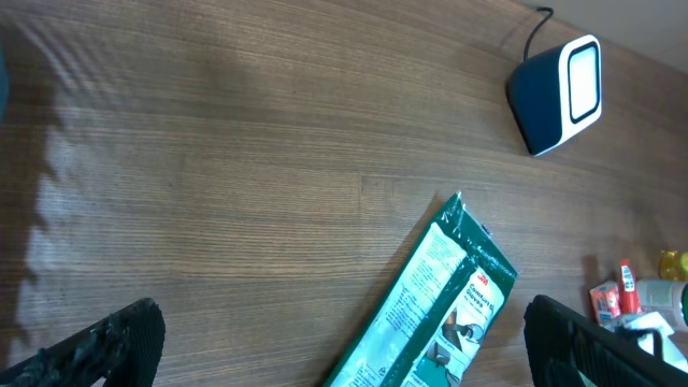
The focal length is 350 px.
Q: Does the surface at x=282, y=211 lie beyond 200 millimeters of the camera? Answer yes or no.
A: yes
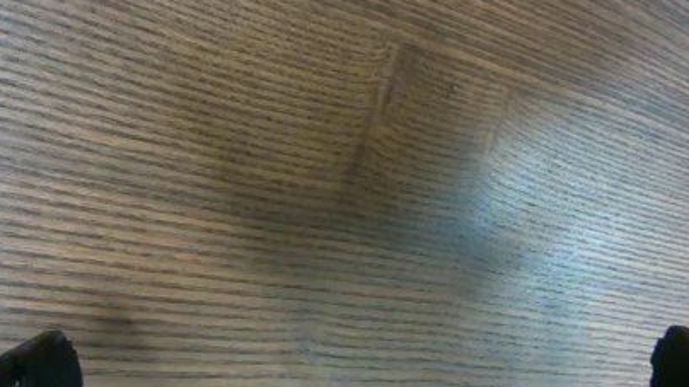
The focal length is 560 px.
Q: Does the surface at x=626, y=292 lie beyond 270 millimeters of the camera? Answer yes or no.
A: no
